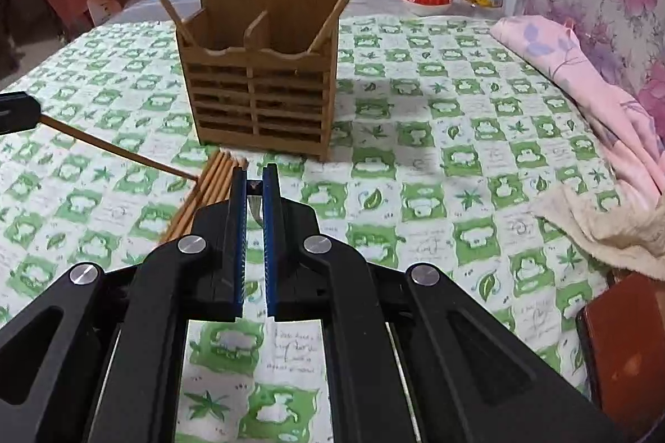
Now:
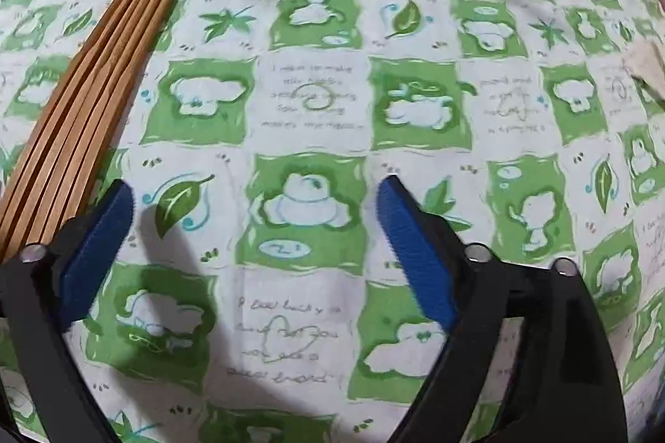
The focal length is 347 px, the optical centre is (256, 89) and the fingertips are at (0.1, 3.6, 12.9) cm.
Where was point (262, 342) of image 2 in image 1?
[285, 352]
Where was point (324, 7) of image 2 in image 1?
[327, 193]
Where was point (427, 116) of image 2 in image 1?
[374, 253]
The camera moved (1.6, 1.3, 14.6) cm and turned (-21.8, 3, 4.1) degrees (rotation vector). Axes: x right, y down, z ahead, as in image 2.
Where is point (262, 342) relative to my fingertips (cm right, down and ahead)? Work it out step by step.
Match in image 1: (285, 352)
Lens distortion: too large to triangulate
Estimated depth: about 8.9 cm
Right of the camera: about 0.2 cm
Down from the camera: about 8.1 cm
From the fingertips = (right, down, depth) - fingertips = (0.2, 8.1, 8.9) - (0.1, 3.6, 12.9) = (0.1, 4.5, -4.0) cm
If I closed now, would that point be between the fingertips? no
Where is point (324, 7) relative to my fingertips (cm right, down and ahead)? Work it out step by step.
Match in image 1: (327, 193)
Lens distortion: too large to triangulate
Estimated depth: about 17.0 cm
Right of the camera: about 3.5 cm
Down from the camera: about -4.2 cm
From the fingertips = (right, down, depth) - fingertips = (3.5, -4.2, 17.0) - (0.1, 3.6, 12.9) = (3.4, -7.8, 4.1) cm
If I closed now, would that point be between the fingertips? no
